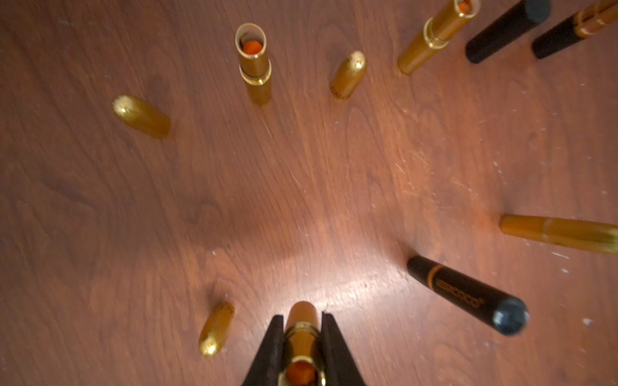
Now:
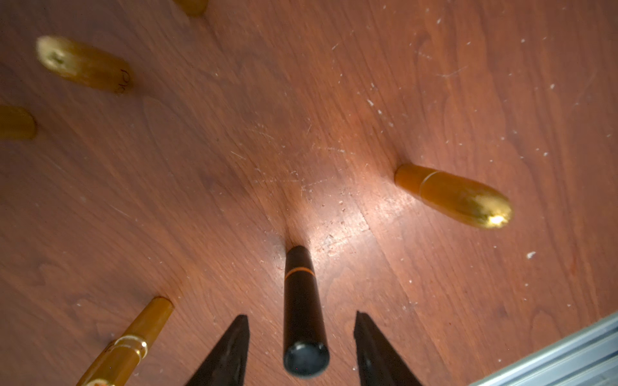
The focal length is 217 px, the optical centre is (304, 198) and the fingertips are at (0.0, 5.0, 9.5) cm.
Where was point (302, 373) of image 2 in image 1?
[507, 331]
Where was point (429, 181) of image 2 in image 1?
[553, 223]
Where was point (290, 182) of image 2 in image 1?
[429, 201]
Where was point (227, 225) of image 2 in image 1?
[371, 219]
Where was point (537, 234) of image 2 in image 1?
[592, 304]
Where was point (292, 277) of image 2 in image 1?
[441, 270]
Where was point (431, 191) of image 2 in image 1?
[558, 229]
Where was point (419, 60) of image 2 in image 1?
[529, 148]
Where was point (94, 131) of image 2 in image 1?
[308, 116]
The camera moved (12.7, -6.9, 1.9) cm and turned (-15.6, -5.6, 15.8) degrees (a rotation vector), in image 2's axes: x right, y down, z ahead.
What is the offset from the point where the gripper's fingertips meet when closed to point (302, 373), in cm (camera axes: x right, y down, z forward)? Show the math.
In image 1: (507, 331)
Lens distortion: small
Corrected for the turn = (507, 331) rotated by (15.6, 5.6, -15.8) degrees = (551, 209)
Shift in x = 551 − 302 = 249 px
Pixels from centre = 551 − 304 = 247 px
Depth = (focal length × move right − pixels from centre × move ahead) ÷ shift = (217 × 12.7 − 247 × 1.9) ÷ 249 = (2755.9 − 469.3) ÷ 249 = 2286.6 ÷ 249 = 9.2 cm
Right of the camera ≈ -0.1 cm
Down from the camera ≈ 6.9 cm
From the fingertips = (right, down, depth) − fingertips = (-0.1, 6.9, 9.2) − (0.0, 5.0, 9.5) = (-0.1, 1.9, -0.3) cm
Would the fingertips close on that exact spot? maybe
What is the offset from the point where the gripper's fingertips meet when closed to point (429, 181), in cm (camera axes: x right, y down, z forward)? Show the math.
In image 1: (553, 223)
Lens distortion: small
Corrected for the turn = (553, 223) rotated by (15.6, 5.6, -15.8) degrees = (613, 77)
Shift in x = 613 − 429 = 184 px
Pixels from centre = 613 − 304 = 309 px
Depth = (focal length × move right − pixels from centre × move ahead) ÷ shift = (217 × 12.7 − 309 × 1.9) ÷ 184 = (2755.9 − 587.1) ÷ 184 = 2168.8 ÷ 184 = 11.8 cm
Right of the camera = (x − centre x) × depth ÷ focal length = (429 − 304) × 11.8 ÷ 217 = 6.8 cm
Down from the camera = (y − centre y) × depth ÷ focal length = (181 − 198) × 11.8 ÷ 217 = -0.9 cm
From the fingertips = (right, down, depth) − fingertips = (6.8, -0.9, 11.8) − (0.0, 5.0, 9.5) = (6.8, -5.9, 2.3) cm
Would the fingertips close on that exact spot? no
